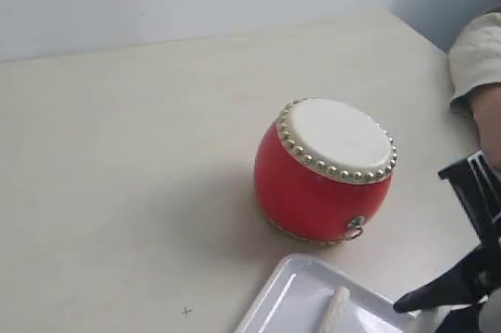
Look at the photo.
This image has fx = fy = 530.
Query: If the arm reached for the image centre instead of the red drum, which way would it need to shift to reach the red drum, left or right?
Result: right
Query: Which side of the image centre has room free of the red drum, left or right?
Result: left
